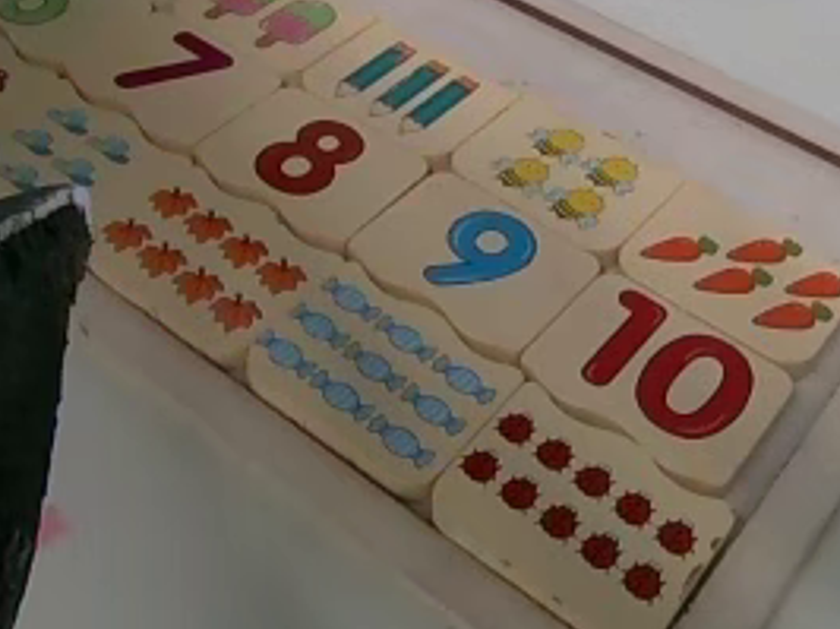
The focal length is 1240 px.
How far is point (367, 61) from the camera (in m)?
0.244
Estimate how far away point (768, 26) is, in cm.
26.5
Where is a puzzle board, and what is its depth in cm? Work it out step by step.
Pixel: (715, 137)
Endpoints: (92, 41), (835, 504)
Apparent size = √((835 - 92)² + (504 - 41)²) = 875 px
True size ≈ 15.8 cm
Distance = focal length × true size / apparent size = 1240 × 15.8 / 875 = 22.4 cm
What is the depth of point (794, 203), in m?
0.223
